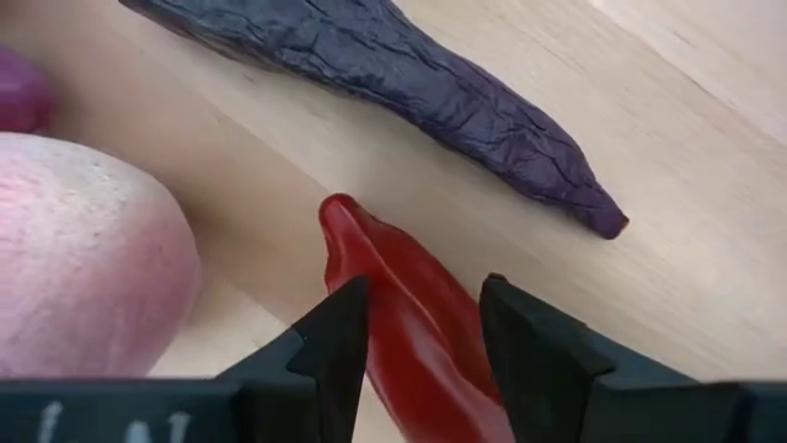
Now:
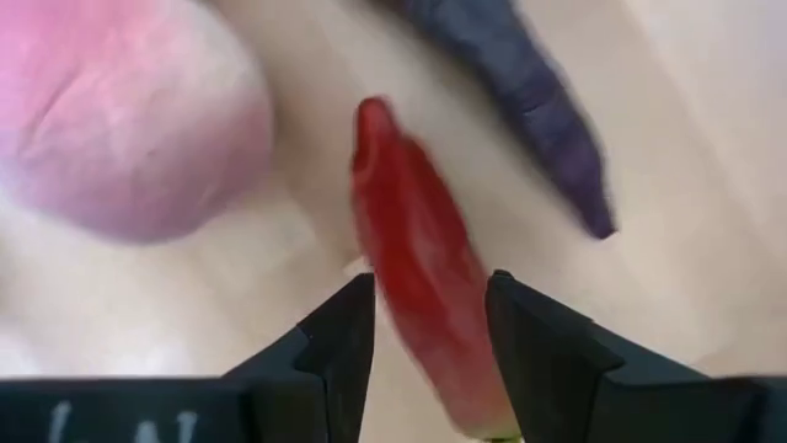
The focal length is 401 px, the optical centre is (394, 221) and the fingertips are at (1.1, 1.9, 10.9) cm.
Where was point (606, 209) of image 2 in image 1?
[603, 201]
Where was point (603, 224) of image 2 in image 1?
[607, 218]
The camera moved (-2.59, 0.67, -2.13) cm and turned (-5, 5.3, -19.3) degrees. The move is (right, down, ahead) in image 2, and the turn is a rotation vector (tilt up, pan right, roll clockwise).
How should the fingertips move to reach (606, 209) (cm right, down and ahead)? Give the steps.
Same point in image 1: (603, 201)
Lens distortion: small
With the camera's turn undone = (603, 201) rotated by (5, -5.3, 19.3) degrees = (559, 229)
Disparity in x = 559 - 606 = -47 px
Pixels from centre = 559 - 394 = 165 px
Depth = (focal length * move right - pixels from centre * move ahead) / disparity = (401 * (-2.59) - 165 * (-2.13)) / (-47) = (-1038.59 - (-351.45)) / (-47) = -687.14 / (-47) = 14.6 cm
Right of the camera = (x - centre x) * depth / focal length = (606 - 394) * 14.6 / 401 = 7.7 cm
Down from the camera = (y - centre y) * depth / focal length = (209 - 221) * 14.6 / 401 = -0.4 cm
Offset = (right, down, depth) - fingertips = (7.7, -0.4, 14.6) - (1.1, 1.9, 10.9) = (6.6, -2.3, 3.7) cm
If I closed now, would that point be between the fingertips? no
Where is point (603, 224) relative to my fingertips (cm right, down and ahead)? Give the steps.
Same point in image 1: (607, 218)
Lens distortion: small
With the camera's turn undone = (607, 218) rotated by (5, -5.3, 19.3) degrees = (557, 246)
Disparity in x = 557 - 603 = -46 px
Pixels from centre = 557 - 394 = 163 px
Depth = (focal length * move right - pixels from centre * move ahead) / disparity = (401 * (-2.59) - 163 * (-2.13)) / (-46) = (-1038.59 - (-347.19)) / (-46) = -691.4 / (-46) = 15.0 cm
Right of the camera = (x - centre x) * depth / focal length = (603 - 394) * 15.0 / 401 = 7.8 cm
Down from the camera = (y - centre y) * depth / focal length = (224 - 221) * 15.0 / 401 = 0.1 cm
Offset = (right, down, depth) - fingertips = (7.8, 0.1, 15.0) - (1.1, 1.9, 10.9) = (6.7, -1.8, 4.1) cm
If I closed now, would that point be between the fingertips? no
